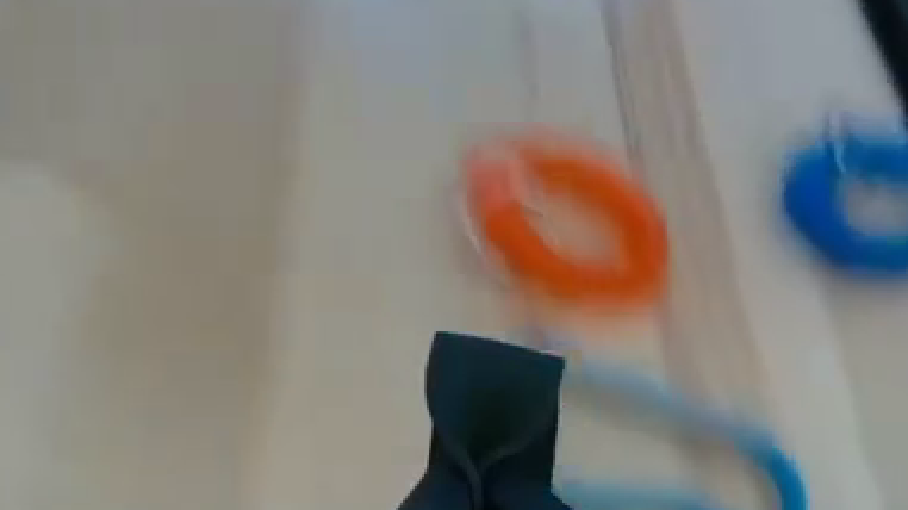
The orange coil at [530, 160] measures 2.0 in across.
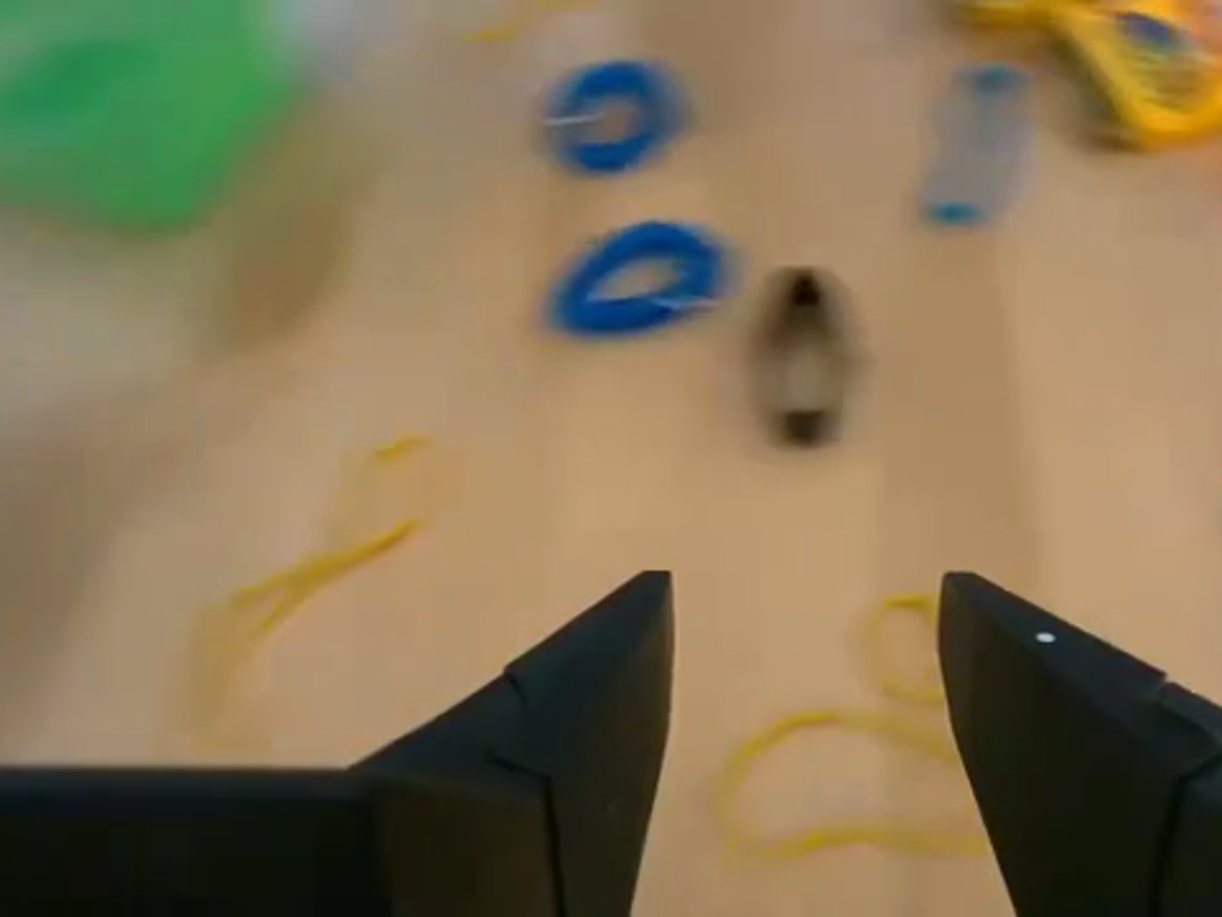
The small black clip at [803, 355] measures 1.1 in across.
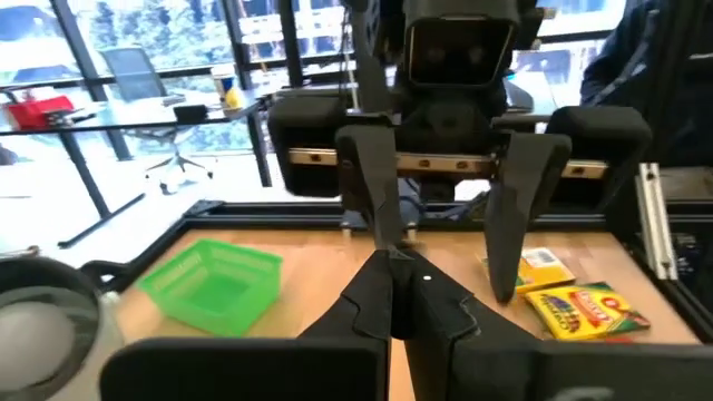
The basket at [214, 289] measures 6.3 in across.
